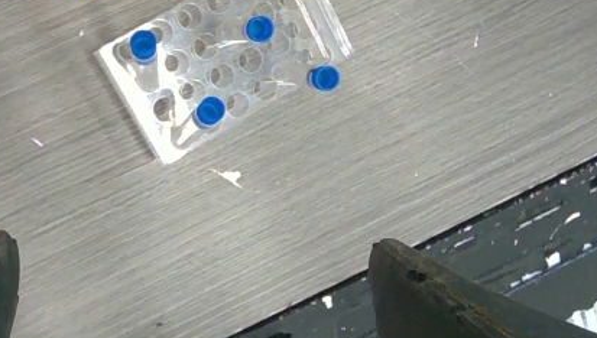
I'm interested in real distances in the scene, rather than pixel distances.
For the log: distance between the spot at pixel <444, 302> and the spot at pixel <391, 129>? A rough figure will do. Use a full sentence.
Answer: Between the spot at pixel <444, 302> and the spot at pixel <391, 129>, the distance is 33 cm.
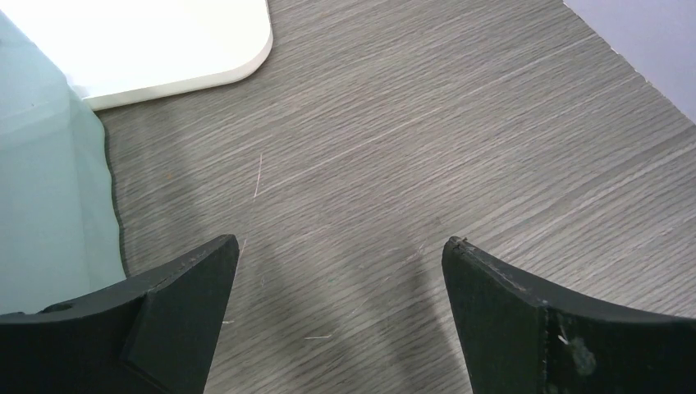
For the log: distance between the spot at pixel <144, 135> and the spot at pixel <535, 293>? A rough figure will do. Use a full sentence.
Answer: Between the spot at pixel <144, 135> and the spot at pixel <535, 293>, the distance is 23 cm.
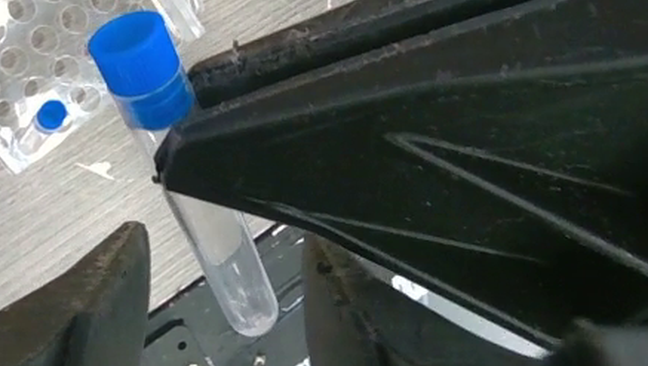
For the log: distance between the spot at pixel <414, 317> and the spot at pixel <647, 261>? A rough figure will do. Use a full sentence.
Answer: Between the spot at pixel <414, 317> and the spot at pixel <647, 261>, the distance is 4 cm.
